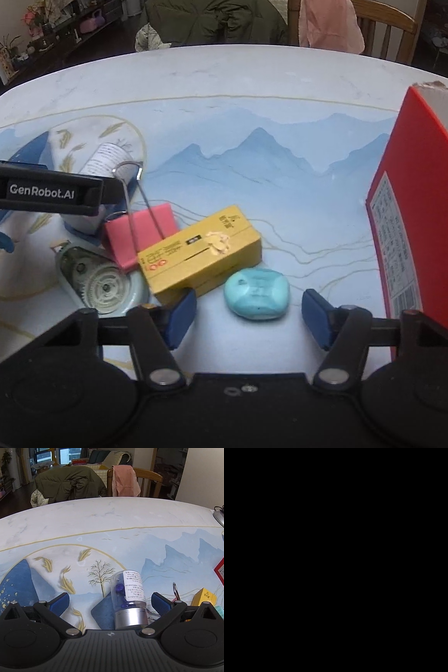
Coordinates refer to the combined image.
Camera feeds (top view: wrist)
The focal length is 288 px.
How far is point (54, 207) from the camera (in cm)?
12.6
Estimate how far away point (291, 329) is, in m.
0.168
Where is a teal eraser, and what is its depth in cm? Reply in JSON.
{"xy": [257, 298], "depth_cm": 15.9}
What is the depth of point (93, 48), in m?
2.613
